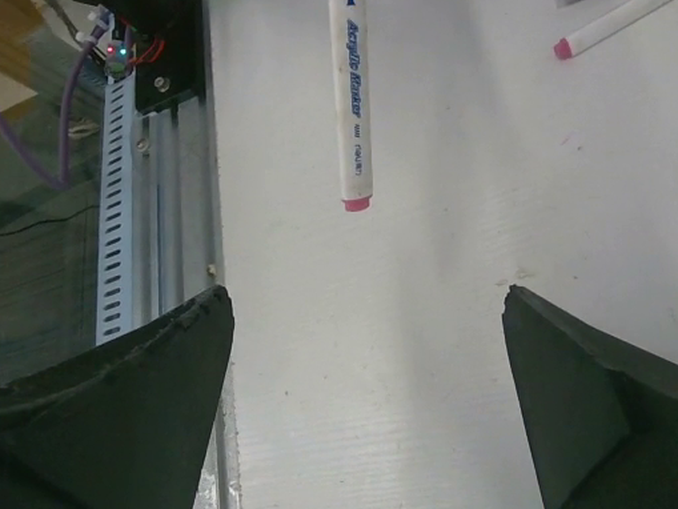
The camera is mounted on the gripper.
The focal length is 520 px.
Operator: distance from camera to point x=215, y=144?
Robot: 16.7 inches
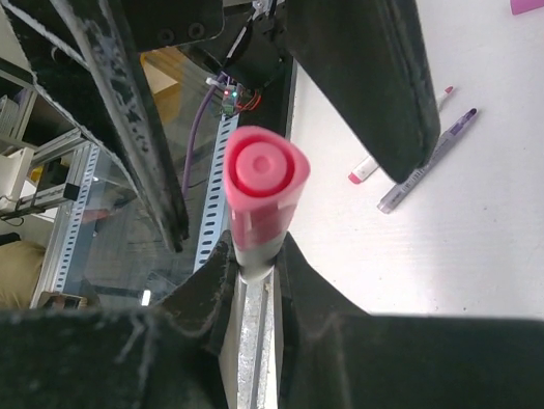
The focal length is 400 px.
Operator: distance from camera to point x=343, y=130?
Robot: 15.4 inches
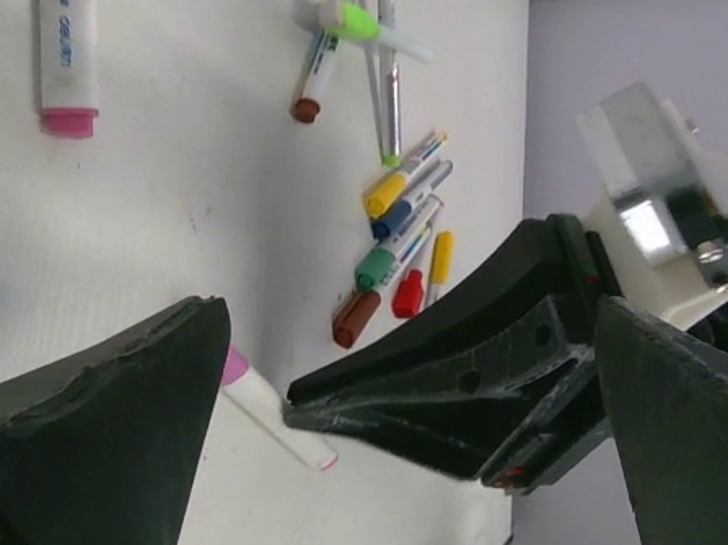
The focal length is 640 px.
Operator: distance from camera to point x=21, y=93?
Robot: 6.2 inches
